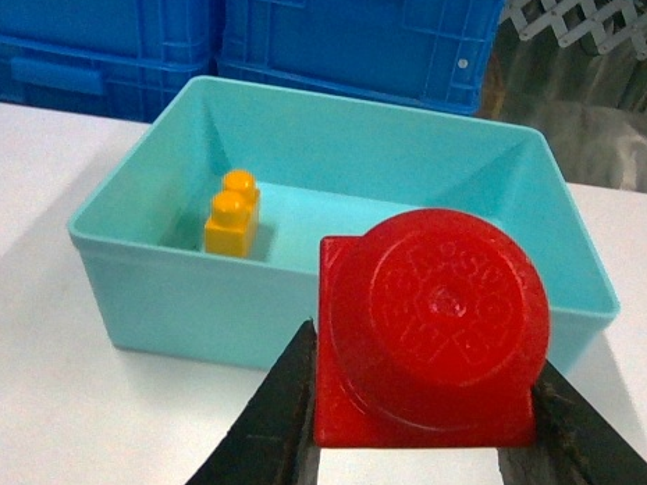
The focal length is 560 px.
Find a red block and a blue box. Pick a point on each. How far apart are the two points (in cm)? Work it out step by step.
Red block: at (433, 348), depth ≈ 7.0 cm
Blue box: at (373, 20), depth ≈ 60.1 cm
Difference in the image plane ≈ 22.7 cm
Depth difference = 60.1 - 7.0 = 53.1 cm
Straight-line distance = sqrt(difference in the image plane^2 + depth difference^2) = sqrt(22.7^2 + 53.1^2) = 57.7 cm
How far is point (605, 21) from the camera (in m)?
1.450
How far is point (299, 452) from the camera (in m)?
0.073
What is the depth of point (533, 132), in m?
0.495
